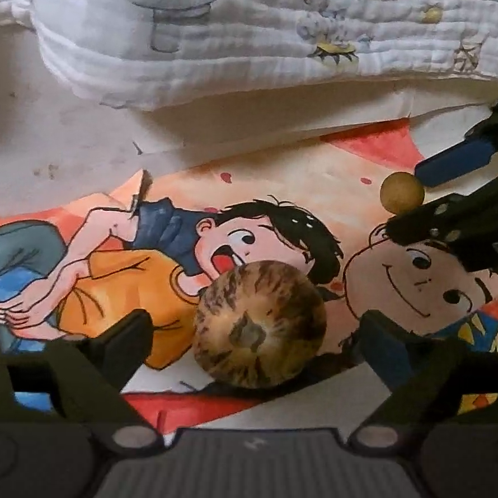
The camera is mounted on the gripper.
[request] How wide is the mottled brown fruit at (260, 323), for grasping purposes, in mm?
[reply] 50 millimetres
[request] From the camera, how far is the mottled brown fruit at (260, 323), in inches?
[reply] 5.7 inches
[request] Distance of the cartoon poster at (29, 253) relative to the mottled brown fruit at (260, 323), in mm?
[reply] 144 millimetres
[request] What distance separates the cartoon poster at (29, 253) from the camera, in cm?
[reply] 20.8 centimetres
